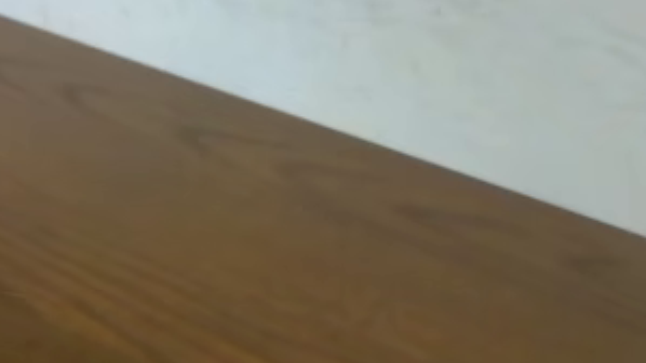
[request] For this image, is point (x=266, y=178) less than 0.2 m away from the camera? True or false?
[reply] false
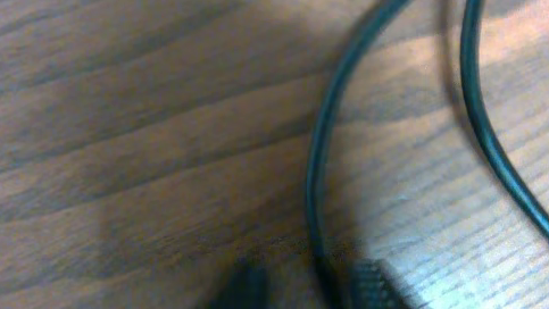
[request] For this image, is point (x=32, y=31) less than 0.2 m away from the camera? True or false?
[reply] true
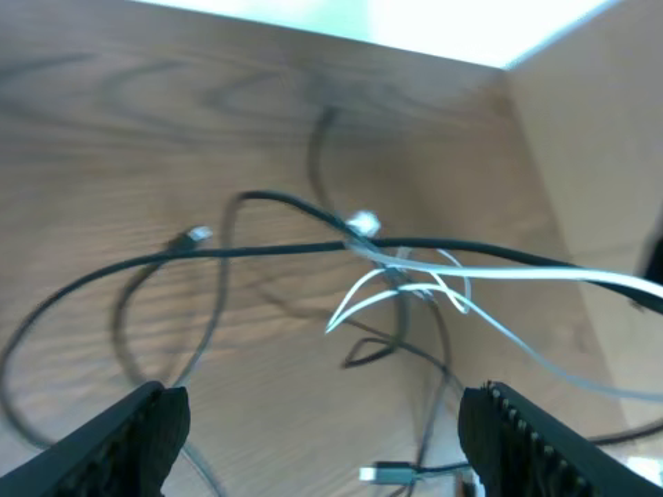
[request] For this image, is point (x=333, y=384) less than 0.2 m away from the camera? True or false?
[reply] false
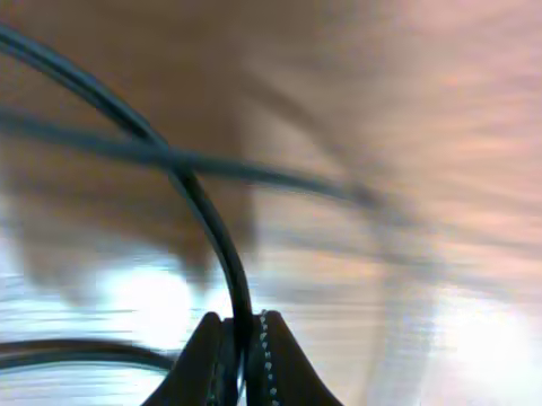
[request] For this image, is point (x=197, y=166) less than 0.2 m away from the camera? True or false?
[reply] true
